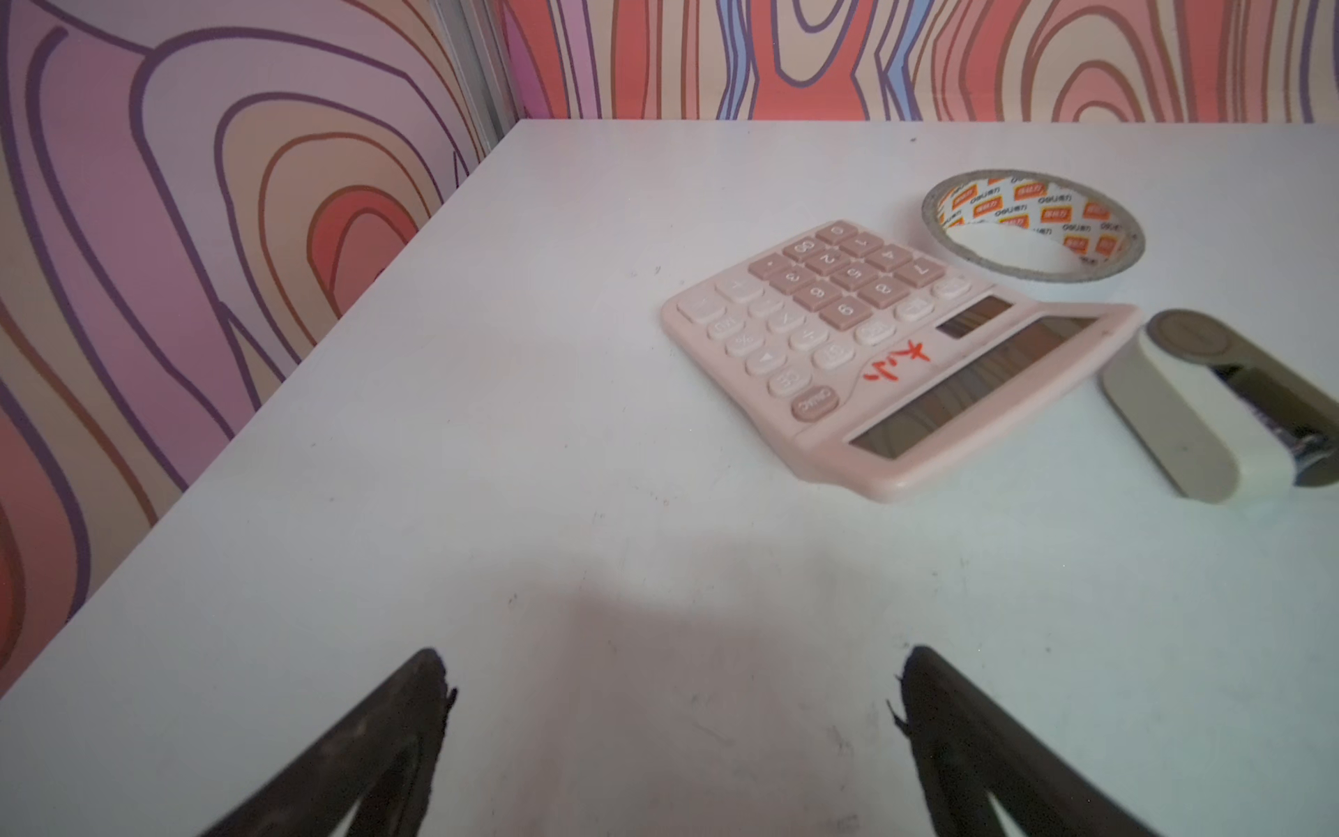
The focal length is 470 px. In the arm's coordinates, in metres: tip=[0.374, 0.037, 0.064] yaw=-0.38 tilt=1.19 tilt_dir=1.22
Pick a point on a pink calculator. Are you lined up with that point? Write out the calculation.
Pink calculator: at (898, 347)
Going straight down, the gripper lands at: (683, 734)
Gap right in the picture: about 0.087 m
Gap up in the picture: about 0.109 m
Picture right, in the arm's axes = (cos(yaw), sin(yaw)) = (cos(-0.38), sin(-0.38)) = (0.929, -0.371)
Picture up, in the arm's axes = (-sin(yaw), cos(yaw)) = (0.371, 0.929)
Move = gap right * picture right + gap up * picture up = 0.087 * (0.929, -0.371) + 0.109 * (0.371, 0.929) = (0.121, 0.069) m
New position = tip + move = (0.374, 0.037) + (0.121, 0.069) = (0.495, 0.106) m
Distance to move = sqrt(0.121^2 + 0.069^2) = 0.139 m
Lined up (within 0.02 m)? 0.139 >= 0.02, so no
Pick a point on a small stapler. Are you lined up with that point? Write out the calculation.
Small stapler: at (1224, 405)
Going straight down, the gripper lands at: (683, 734)
Gap right in the picture: about 0.183 m
Gap up in the picture: about 0.078 m
Picture right, in the arm's axes = (cos(yaw), sin(yaw)) = (cos(-0.38), sin(-0.38)) = (0.929, -0.371)
Picture up, in the arm's axes = (-sin(yaw), cos(yaw)) = (0.371, 0.929)
Move = gap right * picture right + gap up * picture up = 0.183 * (0.929, -0.371) + 0.078 * (0.371, 0.929) = (0.199, 0.005) m
New position = tip + move = (0.374, 0.037) + (0.199, 0.005) = (0.573, 0.042) m
Distance to move = sqrt(0.199^2 + 0.005^2) = 0.199 m
Lined up (within 0.02 m)? 0.199 >= 0.02, so no
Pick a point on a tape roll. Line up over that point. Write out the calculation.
Tape roll: at (1033, 225)
Going straight down, the gripper lands at: (683, 734)
Gap right in the picture: about 0.194 m
Gap up in the picture: about 0.209 m
Picture right, in the arm's axes = (cos(yaw), sin(yaw)) = (cos(-0.38), sin(-0.38)) = (0.929, -0.371)
Picture up, in the arm's axes = (-sin(yaw), cos(yaw)) = (0.371, 0.929)
Move = gap right * picture right + gap up * picture up = 0.194 * (0.929, -0.371) + 0.209 * (0.371, 0.929) = (0.258, 0.122) m
New position = tip + move = (0.374, 0.037) + (0.258, 0.122) = (0.632, 0.159) m
Distance to move = sqrt(0.258^2 + 0.122^2) = 0.285 m
Lined up before the move (within 0.02 m)? 0.285 >= 0.02, so no
